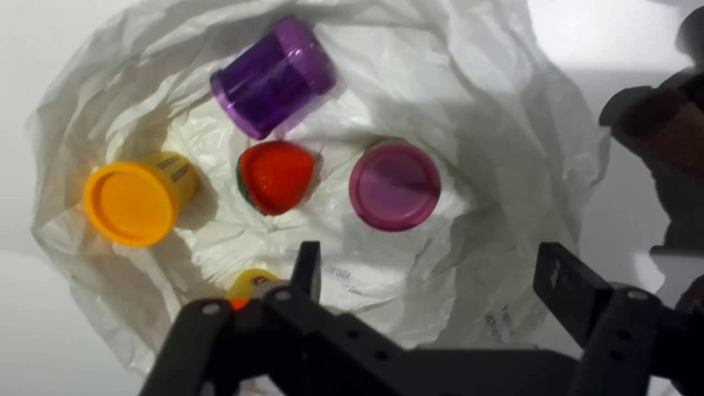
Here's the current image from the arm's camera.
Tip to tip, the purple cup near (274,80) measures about 6 centimeters.
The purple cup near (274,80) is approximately 4 centimeters in width.
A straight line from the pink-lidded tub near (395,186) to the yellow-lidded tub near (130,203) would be 15 centimeters long.
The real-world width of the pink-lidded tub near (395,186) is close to 5 centimeters.
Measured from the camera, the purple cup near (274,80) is 22 centimeters away.
